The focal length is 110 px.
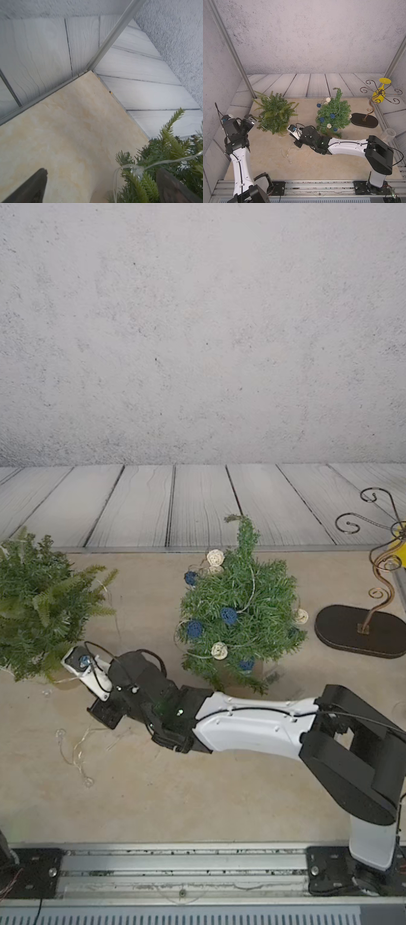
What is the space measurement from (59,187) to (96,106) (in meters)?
0.275

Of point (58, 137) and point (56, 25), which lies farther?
point (58, 137)

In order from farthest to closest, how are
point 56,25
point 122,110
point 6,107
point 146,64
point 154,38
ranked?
point 122,110 > point 146,64 > point 154,38 > point 6,107 > point 56,25

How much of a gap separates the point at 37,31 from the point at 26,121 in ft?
0.671

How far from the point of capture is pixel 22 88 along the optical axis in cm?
24.6

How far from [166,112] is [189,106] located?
0.278 feet

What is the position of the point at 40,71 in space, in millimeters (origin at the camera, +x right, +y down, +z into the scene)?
(-138, -61, 253)

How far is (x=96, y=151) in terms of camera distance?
36.9 centimetres

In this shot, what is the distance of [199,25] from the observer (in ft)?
1.170

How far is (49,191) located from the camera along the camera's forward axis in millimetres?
246

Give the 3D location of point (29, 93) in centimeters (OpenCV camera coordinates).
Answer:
(-18.1, -1.9, 27.9)

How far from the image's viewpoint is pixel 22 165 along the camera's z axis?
23.7cm

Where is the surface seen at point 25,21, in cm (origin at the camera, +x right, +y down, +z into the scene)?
(-9.6, -9.3, 14.5)

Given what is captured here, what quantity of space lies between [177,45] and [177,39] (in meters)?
0.019

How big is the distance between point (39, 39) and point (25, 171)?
0.250m

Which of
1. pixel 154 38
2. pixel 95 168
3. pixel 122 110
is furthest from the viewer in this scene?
pixel 122 110

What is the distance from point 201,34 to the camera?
1.195ft

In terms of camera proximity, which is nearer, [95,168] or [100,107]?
[95,168]

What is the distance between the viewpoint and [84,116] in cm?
40.0

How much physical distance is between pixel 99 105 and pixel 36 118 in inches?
9.62

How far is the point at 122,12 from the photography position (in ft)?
1.223

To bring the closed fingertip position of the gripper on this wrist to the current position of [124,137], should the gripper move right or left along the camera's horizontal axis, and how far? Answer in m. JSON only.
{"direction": "right", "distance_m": 0.100}

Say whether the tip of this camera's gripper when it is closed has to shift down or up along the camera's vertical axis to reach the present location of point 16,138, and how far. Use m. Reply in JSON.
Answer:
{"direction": "down", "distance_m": 0.025}

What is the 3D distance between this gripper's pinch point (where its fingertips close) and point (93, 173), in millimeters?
280

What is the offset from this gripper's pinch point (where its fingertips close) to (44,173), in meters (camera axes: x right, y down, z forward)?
(-0.042, -0.003, -0.007)

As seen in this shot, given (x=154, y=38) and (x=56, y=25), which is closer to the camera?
(x=56, y=25)

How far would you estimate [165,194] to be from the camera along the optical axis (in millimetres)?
78
